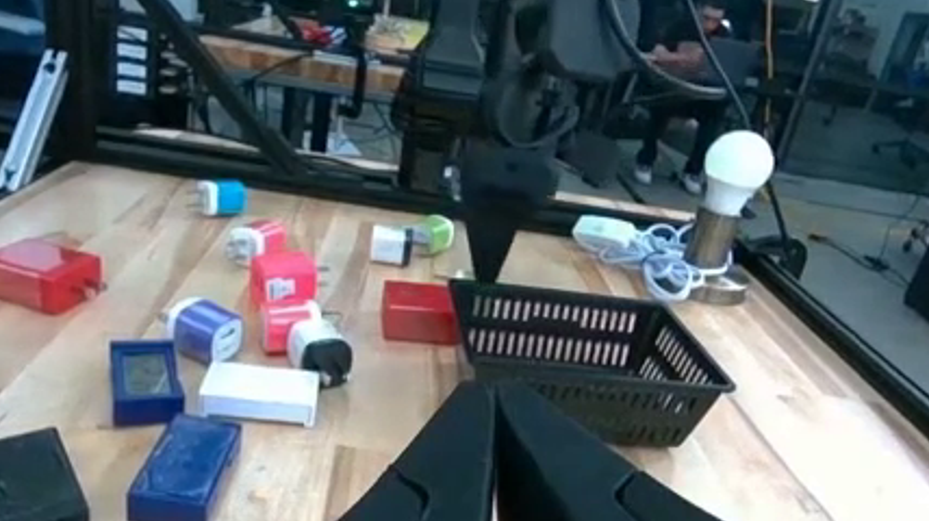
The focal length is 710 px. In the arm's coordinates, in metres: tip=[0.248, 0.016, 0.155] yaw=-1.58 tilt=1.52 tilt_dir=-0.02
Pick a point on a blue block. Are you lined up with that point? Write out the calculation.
Blue block: at (174, 485)
Where the gripper would land if lowered vertically: below the image
Offset right in the image ≈ -0.107 m
Offset up in the image ≈ 0.157 m
Image right, in the arm's axes = (cos(yaw), sin(yaw)) = (cos(-1.58), sin(-1.58)) = (-0.009, -1.000)
Image up, in the arm's axes = (-sin(yaw), cos(yaw)) = (1.000, -0.009)
Move = offset right × image right + offset up × image up = -0.107 × (-0.009, -1.000) + 0.157 × (1.000, -0.009) = (0.158, 0.106) m
New position = tip + move = (0.248, 0.016) + (0.158, 0.106) = (0.406, 0.122) m
Length of the move = √(0.158² + 0.106²) = 0.190 m
Lined up (within 0.02 m)? 0.190 ≥ 0.02, so no
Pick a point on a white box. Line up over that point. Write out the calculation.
White box: at (248, 391)
Where the gripper would land if lowered vertically: below the image
Offset right in the image ≈ -0.095 m
Offset up in the image ≈ 0.237 m
Image right, in the arm's axes = (cos(yaw), sin(yaw)) = (cos(-1.58), sin(-1.58)) = (-0.009, -1.000)
Image up, in the arm's axes = (-sin(yaw), cos(yaw)) = (1.000, -0.009)
Move = offset right × image right + offset up × image up = -0.095 × (-0.009, -1.000) + 0.237 × (1.000, -0.009) = (0.238, 0.093) m
New position = tip + move = (0.248, 0.016) + (0.238, 0.093) = (0.486, 0.109) m
Length of the move = √(0.238² + 0.093²) = 0.256 m
Lined up before moving (within 0.02 m)? 0.256 ≥ 0.02, so no
